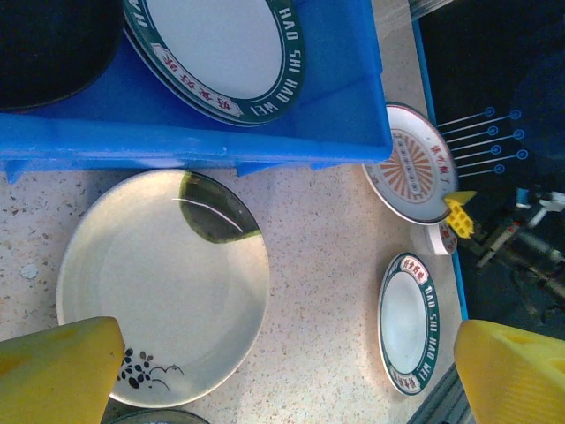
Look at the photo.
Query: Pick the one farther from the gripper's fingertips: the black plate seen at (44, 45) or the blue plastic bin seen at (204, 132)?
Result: the black plate
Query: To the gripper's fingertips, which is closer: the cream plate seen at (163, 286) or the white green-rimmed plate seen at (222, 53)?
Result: the cream plate
